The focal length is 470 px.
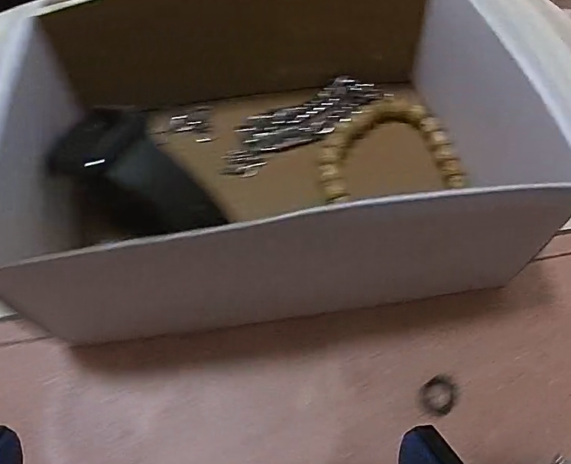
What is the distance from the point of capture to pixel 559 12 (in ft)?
0.886

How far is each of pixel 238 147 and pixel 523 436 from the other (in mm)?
166

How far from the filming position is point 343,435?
0.146 meters

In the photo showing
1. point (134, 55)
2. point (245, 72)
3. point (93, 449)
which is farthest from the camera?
point (245, 72)

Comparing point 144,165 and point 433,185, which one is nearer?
point 144,165

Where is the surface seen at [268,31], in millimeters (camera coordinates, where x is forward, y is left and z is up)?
(192, 5, 88)

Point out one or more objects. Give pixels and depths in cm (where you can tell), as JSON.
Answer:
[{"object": "white box", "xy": [281, 270], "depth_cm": 12.9}, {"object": "wooden bead bracelet", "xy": [396, 148]}, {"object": "silver chain", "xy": [304, 125]}, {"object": "black watch", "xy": [128, 171], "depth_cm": 14.4}]

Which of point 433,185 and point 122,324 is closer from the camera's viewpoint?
point 122,324

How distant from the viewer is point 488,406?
151 mm

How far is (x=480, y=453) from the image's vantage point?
143mm

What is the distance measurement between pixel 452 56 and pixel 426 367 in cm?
12.9

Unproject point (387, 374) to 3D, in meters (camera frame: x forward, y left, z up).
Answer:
(0.157, -0.037, -0.049)

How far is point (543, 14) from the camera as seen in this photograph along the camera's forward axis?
0.268 m

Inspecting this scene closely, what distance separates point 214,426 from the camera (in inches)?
5.76

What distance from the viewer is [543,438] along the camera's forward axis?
144 mm

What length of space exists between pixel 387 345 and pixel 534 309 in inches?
2.63

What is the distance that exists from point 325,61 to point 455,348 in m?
0.138

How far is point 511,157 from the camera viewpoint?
159mm
